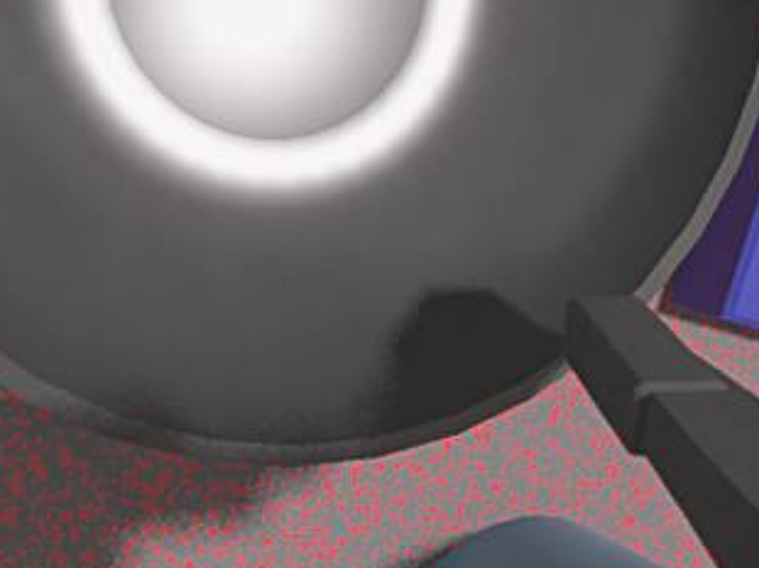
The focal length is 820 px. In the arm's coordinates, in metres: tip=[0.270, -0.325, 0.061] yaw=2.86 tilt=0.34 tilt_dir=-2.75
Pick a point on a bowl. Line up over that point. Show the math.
Bowl: at (255, 55)
Spot straight below the gripper: (185, 302)
Error right in the image ~ 0.015 m
Error up in the image ~ 0.039 m
Image right, in the arm's axes = (cos(yaw), sin(yaw)) = (cos(2.86), sin(2.86)) = (-0.961, 0.278)
Image up, in the arm's axes = (-sin(yaw), cos(yaw)) = (-0.278, -0.961)
Move = error right * image right + error up * image up = 0.015 * (-0.961, 0.278) + 0.039 * (-0.278, -0.961) = (-0.025, -0.033) m
Target = tip + move = (0.270, -0.325) + (-0.025, -0.033) = (0.245, -0.358) m
Length of the move = sqrt((-0.025)**2 + (-0.033)**2) = 0.041 m
Lined up to begin with (within 0.02 m)? 0.041 >= 0.02, so no
